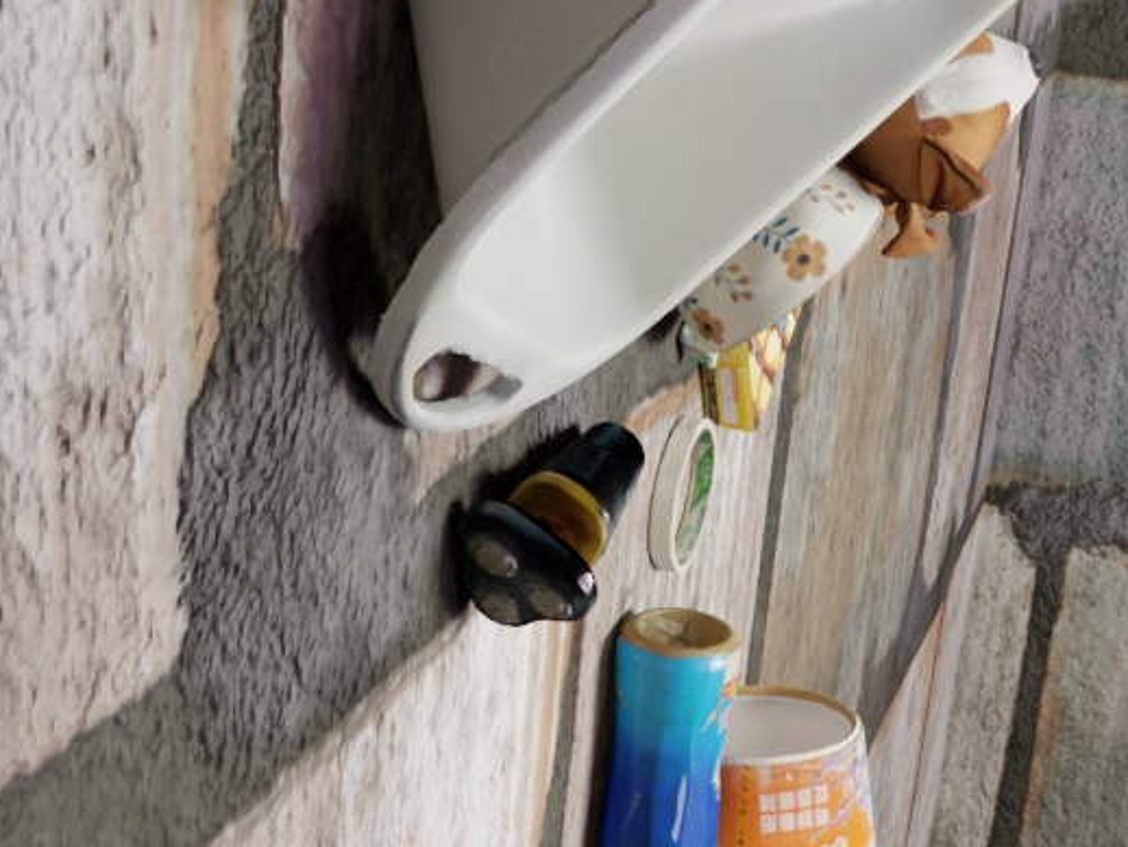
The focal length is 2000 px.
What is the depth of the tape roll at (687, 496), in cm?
109.5
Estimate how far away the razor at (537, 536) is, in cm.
83.8
